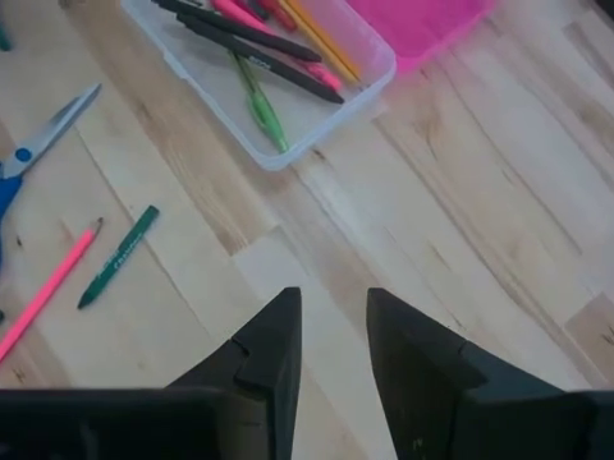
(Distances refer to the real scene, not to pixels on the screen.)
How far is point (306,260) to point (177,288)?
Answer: About 96 millimetres
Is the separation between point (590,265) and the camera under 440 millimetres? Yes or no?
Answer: Yes
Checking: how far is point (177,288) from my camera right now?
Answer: About 298 millimetres
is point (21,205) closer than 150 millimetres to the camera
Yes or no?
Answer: No
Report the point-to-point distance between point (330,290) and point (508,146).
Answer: About 191 millimetres
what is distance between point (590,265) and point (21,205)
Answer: About 437 millimetres
